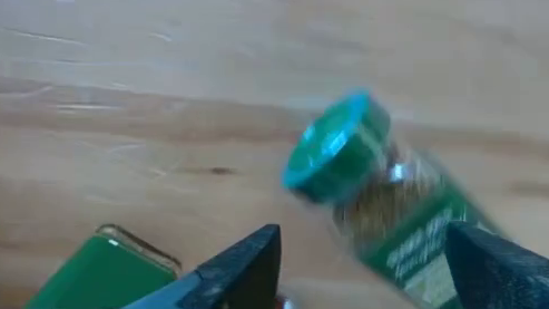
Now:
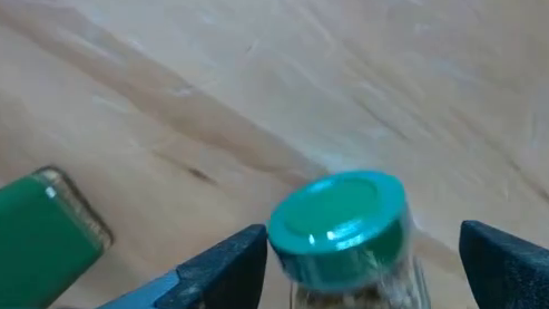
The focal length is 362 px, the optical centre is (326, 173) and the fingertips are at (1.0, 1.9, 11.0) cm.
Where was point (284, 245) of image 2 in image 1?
[295, 181]
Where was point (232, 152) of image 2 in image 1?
[237, 138]
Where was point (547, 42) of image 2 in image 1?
out of view
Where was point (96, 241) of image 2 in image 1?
[168, 269]
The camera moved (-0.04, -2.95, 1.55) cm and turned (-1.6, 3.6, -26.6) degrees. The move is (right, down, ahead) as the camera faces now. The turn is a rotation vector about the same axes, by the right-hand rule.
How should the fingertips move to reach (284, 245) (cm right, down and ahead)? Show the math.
Same point in image 1: (295, 181)
Lens distortion: small
Without the rotation = (295, 181) rotated by (1.6, -3.6, 26.6) degrees = (275, 151)
Disparity in y = 151 - 245 = -94 px
Pixels from centre = 151 - 173 = -22 px
Depth = (focal length · move down - pixels from centre · move ahead) / disparity = (362 · (-2.95) - (-22) · 1.55) / (-94) = (-1067.9 - (-34.1)) / (-94) = -1033.8 / (-94) = 11.0 cm
Right of the camera = (x - centre x) · depth / focal length = (284 - 326) · 11.0 / 362 = -1.3 cm
Down from the camera = (y - centre y) · depth / focal length = (245 - 173) · 11.0 / 362 = 2.2 cm
From the fingertips = (right, down, depth) - fingertips = (-1.3, 2.2, 11.0) - (1.0, 1.9, 11.0) = (-2.3, 0.3, 0.0) cm
If I closed now, would that point be between the fingertips? maybe
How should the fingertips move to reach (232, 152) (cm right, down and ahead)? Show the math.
Same point in image 1: (237, 138)
Lens distortion: small
Without the rotation = (237, 138) rotated by (1.6, -3.6, 26.6) degrees = (241, 85)
Disparity in y = 85 - 152 = -67 px
Pixels from centre = 85 - 173 = -88 px
Depth = (focal length · move down - pixels from centre · move ahead) / disparity = (362 · (-2.95) - (-88) · 1.55) / (-67) = (-1067.9 - (-136.4)) / (-67) = -931.5 / (-67) = 13.9 cm
Right of the camera = (x - centre x) · depth / focal length = (232 - 326) · 13.9 / 362 = -3.6 cm
Down from the camera = (y - centre y) · depth / focal length = (152 - 173) · 13.9 / 362 = -0.8 cm
From the fingertips = (right, down, depth) - fingertips = (-3.6, -0.8, 13.9) - (1.0, 1.9, 11.0) = (-4.6, -2.7, 2.9) cm
If I closed now, would that point be between the fingertips? no
